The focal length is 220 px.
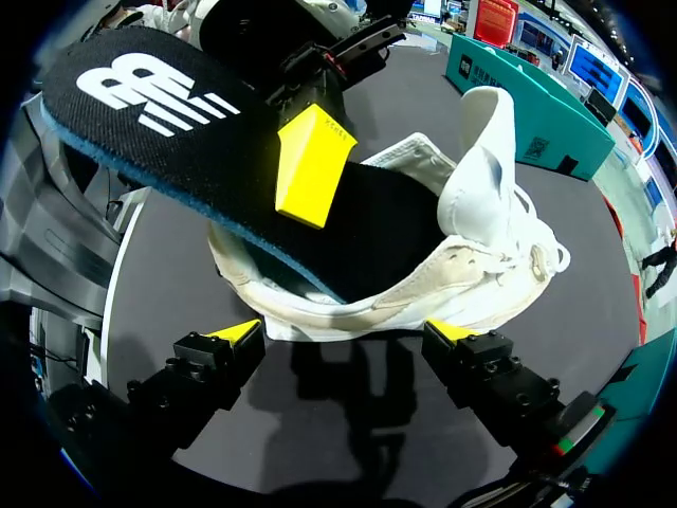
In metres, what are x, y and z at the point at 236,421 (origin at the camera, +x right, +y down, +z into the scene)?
(-0.095, 0.158, 0.135)

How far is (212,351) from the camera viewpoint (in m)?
0.062

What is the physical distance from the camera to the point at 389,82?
39.6cm

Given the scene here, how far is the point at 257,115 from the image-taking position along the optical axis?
0.069 m

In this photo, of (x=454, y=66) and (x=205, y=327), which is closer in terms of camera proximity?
(x=205, y=327)

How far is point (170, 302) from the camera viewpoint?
18.9cm

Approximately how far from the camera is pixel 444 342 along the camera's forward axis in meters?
0.086

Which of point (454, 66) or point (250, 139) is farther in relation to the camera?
point (454, 66)

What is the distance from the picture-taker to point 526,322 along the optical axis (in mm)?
162

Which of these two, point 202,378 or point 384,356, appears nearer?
point 202,378

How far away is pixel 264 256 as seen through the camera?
0.105 meters

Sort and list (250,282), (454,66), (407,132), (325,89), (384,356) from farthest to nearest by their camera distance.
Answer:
(454,66)
(407,132)
(384,356)
(250,282)
(325,89)

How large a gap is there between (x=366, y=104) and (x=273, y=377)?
0.413 m

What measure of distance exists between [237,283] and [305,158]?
68 millimetres

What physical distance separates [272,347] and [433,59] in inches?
34.46

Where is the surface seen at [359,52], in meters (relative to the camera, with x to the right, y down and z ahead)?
(0.009, -0.105, 0.090)

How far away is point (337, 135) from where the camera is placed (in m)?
0.077

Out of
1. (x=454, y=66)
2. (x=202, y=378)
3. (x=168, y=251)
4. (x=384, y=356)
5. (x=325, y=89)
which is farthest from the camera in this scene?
(x=454, y=66)

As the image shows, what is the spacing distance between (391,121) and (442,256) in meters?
0.303

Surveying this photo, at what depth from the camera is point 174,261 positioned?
0.212m

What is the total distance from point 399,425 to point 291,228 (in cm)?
17.6

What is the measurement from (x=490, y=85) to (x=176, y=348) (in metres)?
0.524

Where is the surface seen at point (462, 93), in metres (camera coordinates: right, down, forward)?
(0.278, -0.350, 0.382)
